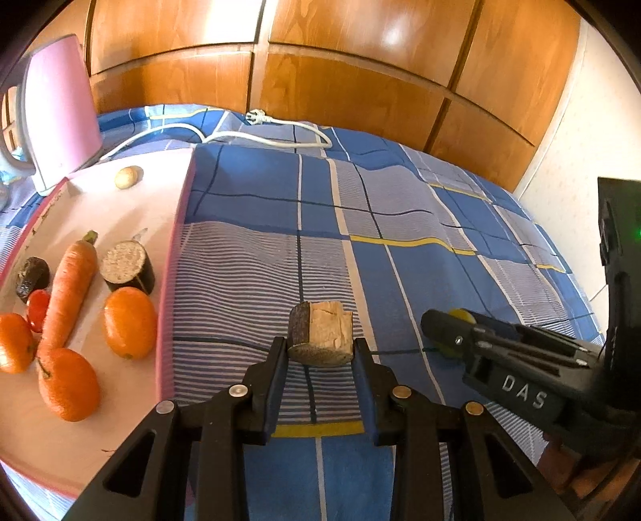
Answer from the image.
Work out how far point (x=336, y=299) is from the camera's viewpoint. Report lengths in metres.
0.167 metres.

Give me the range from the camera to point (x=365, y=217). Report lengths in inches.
9.6 inches.

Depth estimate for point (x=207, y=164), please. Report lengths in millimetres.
241 millimetres.

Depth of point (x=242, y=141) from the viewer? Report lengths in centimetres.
26.7 centimetres.

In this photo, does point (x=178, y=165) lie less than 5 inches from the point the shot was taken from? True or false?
False.

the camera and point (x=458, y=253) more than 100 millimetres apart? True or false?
True.

